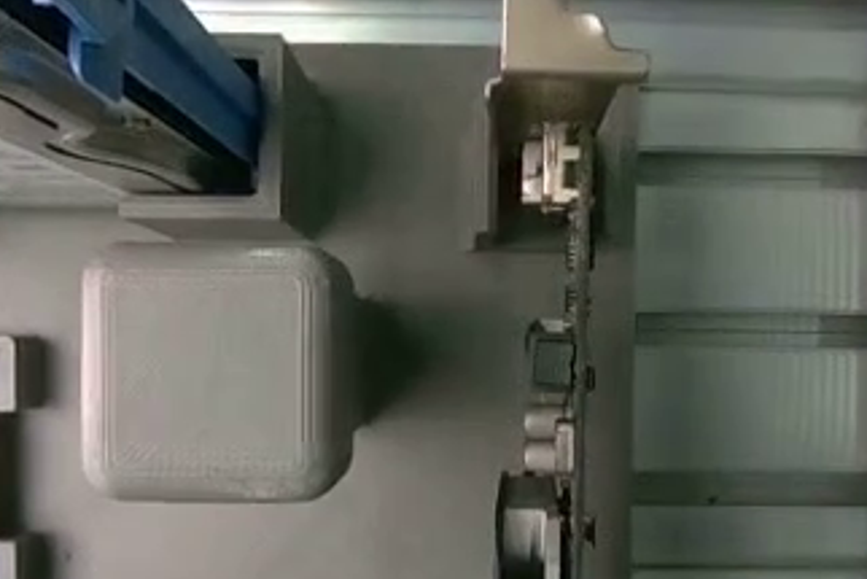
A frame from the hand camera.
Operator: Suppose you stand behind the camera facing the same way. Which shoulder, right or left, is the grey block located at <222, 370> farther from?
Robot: right
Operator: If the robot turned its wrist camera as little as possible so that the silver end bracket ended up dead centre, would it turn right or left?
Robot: right
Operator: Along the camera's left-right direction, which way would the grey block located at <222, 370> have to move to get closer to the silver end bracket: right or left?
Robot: right
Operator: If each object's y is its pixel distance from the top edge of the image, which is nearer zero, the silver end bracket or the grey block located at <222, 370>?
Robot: the silver end bracket
